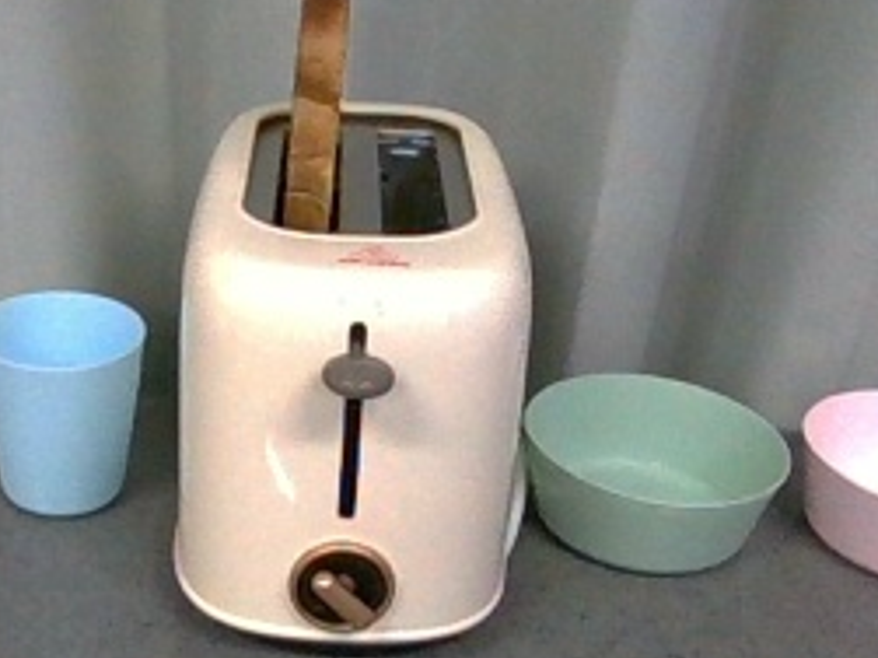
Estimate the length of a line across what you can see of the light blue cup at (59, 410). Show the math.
True span ≈ 10.6 cm
Edges: (59, 292), (59, 512)
Span in the image = 512 − 292 = 220 px
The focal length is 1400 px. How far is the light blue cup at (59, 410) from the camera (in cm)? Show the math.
Distance from the camera = focal length × true span / span in the image = 1400 × 10.6 / 220 = 67.5 cm
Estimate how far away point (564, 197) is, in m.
0.68
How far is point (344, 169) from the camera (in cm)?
59.9
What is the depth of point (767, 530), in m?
0.66
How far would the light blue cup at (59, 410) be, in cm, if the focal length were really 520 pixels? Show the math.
Distance from the camera = focal length × true span / span in the image = 520 × 10.6 / 220 = 25.1 cm
